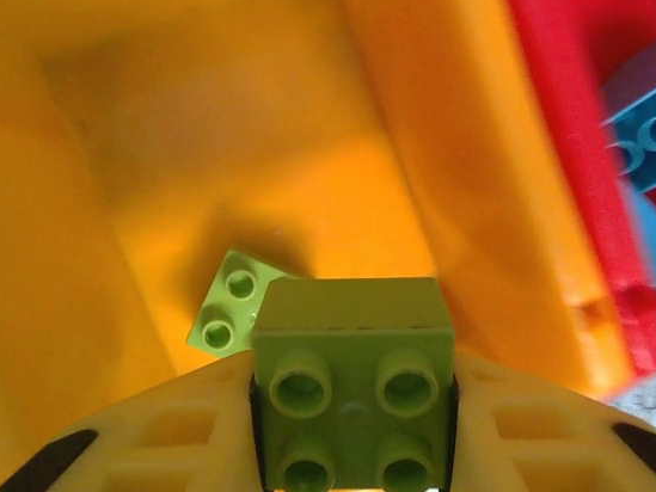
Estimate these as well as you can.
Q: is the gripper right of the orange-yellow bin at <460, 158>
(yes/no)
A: No.
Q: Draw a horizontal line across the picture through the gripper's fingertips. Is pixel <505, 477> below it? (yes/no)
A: Yes.
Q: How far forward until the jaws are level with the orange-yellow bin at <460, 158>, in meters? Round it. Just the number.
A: 0.04
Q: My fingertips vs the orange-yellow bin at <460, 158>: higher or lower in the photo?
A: Lower.
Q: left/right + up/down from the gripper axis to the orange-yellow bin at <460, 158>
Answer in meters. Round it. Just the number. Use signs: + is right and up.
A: [0.03, 0.03]
